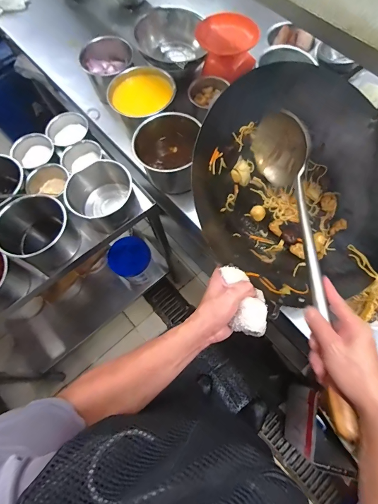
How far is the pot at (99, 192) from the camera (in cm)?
84.3
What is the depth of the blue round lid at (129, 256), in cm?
121.0
